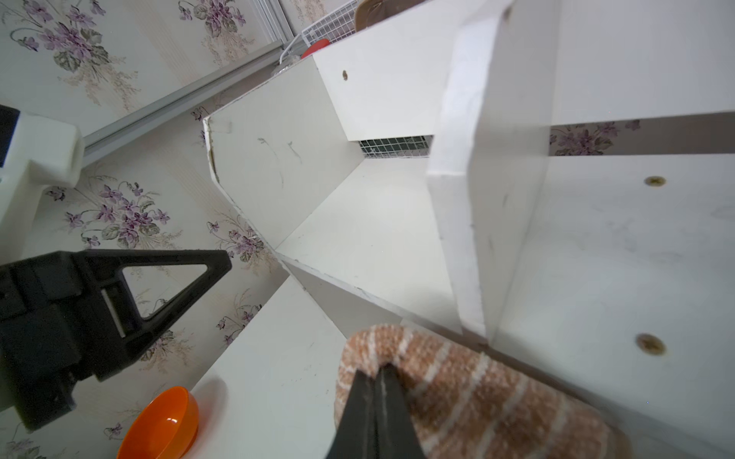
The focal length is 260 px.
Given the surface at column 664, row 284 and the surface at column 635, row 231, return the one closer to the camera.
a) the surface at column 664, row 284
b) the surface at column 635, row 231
a
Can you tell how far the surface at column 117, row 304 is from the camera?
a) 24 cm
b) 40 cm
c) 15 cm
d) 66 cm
c
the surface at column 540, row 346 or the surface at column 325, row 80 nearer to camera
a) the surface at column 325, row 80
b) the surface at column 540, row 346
b
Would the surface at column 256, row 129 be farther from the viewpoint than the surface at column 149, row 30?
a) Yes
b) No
b
